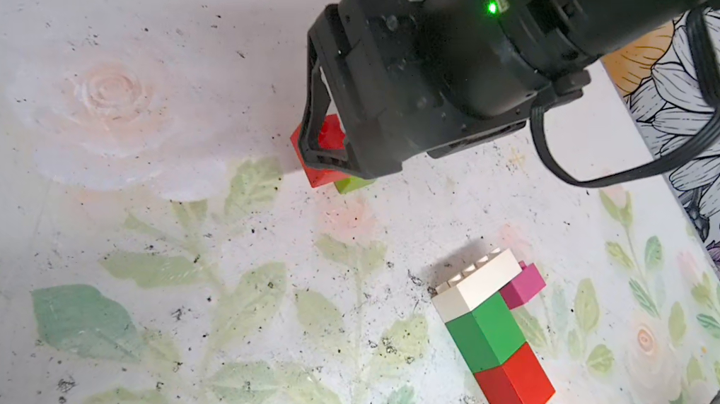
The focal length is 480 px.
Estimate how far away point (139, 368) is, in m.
0.236
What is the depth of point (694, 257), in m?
0.564
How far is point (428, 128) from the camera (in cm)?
19.0
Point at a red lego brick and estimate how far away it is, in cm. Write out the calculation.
Location: (517, 388)
Edge pixels: (489, 403), (544, 372)
Span in pixels = √((544 − 489)² + (403 − 372)²) = 63 px
Actual span ≈ 4.3 cm
Distance = focal length × actual span / span in pixels = 480 × 4.3 / 63 = 32.8 cm
